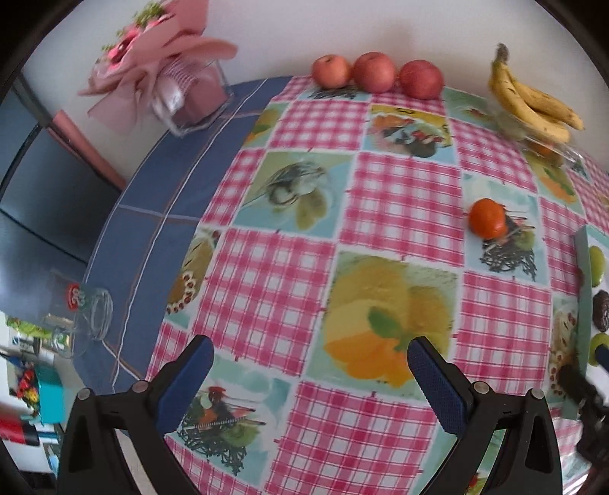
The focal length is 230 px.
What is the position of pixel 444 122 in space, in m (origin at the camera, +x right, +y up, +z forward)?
(0.193, 0.206, 0.242)

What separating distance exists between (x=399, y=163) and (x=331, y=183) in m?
0.083

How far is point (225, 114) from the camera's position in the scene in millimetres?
354

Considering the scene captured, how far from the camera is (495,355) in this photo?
146mm

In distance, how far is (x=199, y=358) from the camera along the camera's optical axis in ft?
0.289

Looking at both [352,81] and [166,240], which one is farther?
[352,81]

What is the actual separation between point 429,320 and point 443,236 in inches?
3.23

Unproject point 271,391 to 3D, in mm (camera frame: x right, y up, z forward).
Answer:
(-32, -105, 178)

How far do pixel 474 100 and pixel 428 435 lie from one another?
1.642 feet

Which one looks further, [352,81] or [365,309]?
[352,81]

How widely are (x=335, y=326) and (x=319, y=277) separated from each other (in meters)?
0.046

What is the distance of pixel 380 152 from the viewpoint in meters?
0.240

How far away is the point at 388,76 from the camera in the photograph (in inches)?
10.08

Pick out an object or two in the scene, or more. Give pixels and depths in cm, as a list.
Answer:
- checked tablecloth (404, 197): 21.7 cm

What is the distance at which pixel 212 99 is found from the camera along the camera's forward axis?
0.330m

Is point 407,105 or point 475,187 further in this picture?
point 407,105

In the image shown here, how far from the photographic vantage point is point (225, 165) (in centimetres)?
29.1

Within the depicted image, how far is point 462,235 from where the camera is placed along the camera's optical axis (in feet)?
0.625
